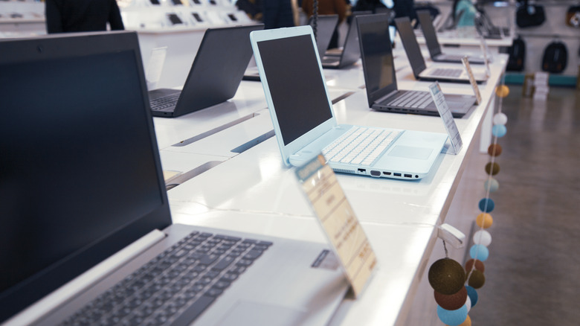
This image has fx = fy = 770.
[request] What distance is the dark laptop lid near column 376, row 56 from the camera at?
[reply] Roughly 1.936 m.
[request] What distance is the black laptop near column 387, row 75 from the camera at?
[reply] Roughly 2.029 m.
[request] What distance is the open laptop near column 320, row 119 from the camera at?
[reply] Roughly 1.549 m.
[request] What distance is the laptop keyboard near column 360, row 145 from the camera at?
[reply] Roughly 1.481 m.
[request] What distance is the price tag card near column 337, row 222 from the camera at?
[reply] Roughly 1.068 m.
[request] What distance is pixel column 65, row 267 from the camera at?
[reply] Roughly 1.058 m.
